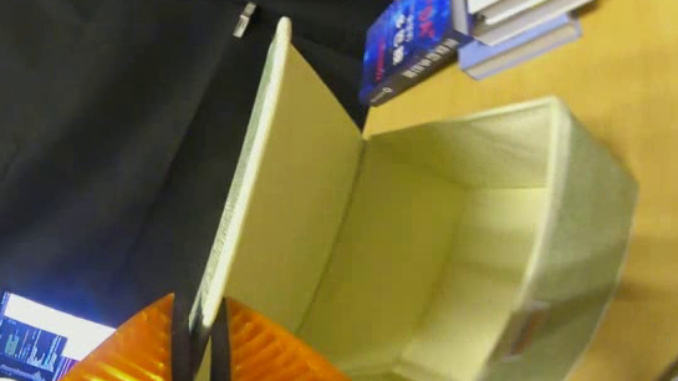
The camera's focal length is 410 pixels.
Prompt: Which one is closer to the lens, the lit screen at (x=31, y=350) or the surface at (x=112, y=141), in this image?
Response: lit screen at (x=31, y=350)

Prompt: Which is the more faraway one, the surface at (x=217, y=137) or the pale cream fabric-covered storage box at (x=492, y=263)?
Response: surface at (x=217, y=137)

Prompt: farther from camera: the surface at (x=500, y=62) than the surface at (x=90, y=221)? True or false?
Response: False.

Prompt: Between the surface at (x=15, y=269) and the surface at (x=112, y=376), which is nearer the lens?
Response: surface at (x=112, y=376)

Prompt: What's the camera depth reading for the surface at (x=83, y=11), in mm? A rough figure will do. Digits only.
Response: 817

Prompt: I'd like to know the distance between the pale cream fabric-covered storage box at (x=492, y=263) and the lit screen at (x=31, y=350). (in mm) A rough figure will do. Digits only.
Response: 915

